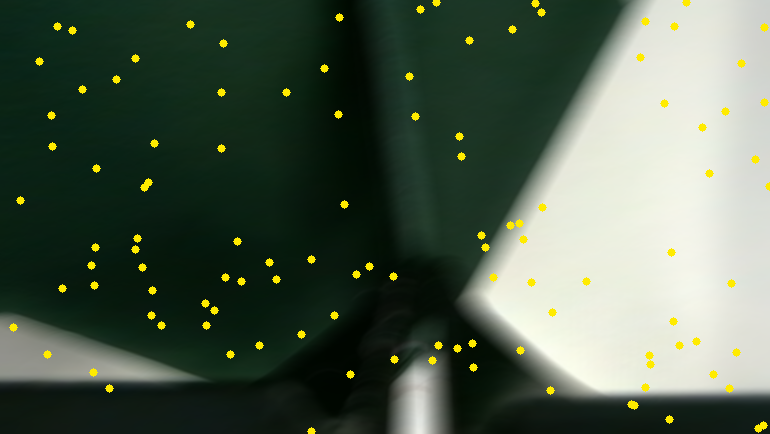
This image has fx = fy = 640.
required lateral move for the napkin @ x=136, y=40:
Left.
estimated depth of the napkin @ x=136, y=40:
11.8 centimetres.
